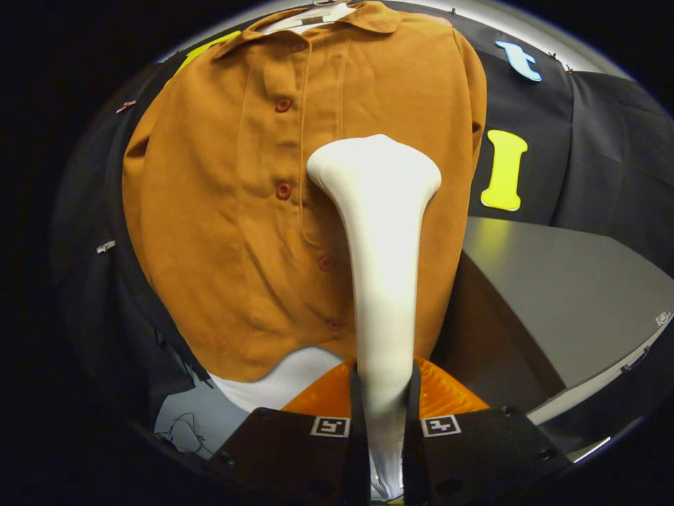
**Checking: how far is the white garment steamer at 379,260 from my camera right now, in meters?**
That's 0.112 meters.

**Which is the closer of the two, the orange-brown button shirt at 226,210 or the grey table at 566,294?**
Going with the grey table.

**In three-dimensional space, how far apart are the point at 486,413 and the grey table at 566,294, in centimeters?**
I'd say 12.7 centimeters.

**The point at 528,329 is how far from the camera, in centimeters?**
About 8.3 centimeters.

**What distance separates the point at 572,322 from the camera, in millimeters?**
The depth is 75 millimeters.

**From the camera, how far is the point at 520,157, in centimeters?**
Roughly 50.6 centimeters from the viewpoint.

